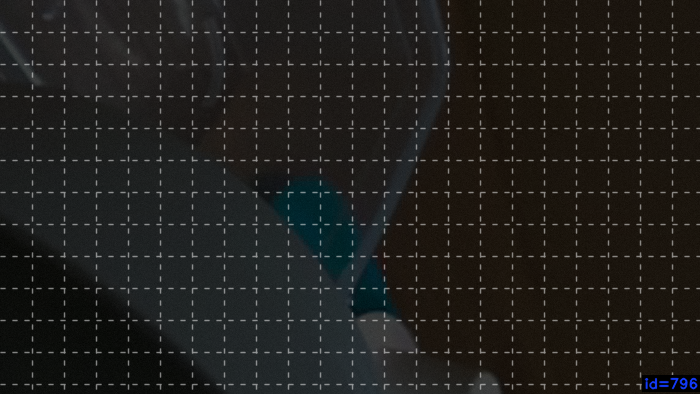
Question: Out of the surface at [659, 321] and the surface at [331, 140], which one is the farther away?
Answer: the surface at [659, 321]

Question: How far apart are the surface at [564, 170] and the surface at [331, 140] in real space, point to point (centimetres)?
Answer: about 38.5 centimeters

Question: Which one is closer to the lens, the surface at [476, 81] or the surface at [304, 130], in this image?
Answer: the surface at [304, 130]

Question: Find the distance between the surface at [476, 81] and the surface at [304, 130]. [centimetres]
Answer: about 31.0 centimeters

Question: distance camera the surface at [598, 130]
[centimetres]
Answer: about 63.4 centimeters

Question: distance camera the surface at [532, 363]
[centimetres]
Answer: about 80.9 centimeters

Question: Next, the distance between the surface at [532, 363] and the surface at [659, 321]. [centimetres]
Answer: about 13.4 centimeters

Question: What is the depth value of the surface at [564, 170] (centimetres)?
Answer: about 67.7 centimeters

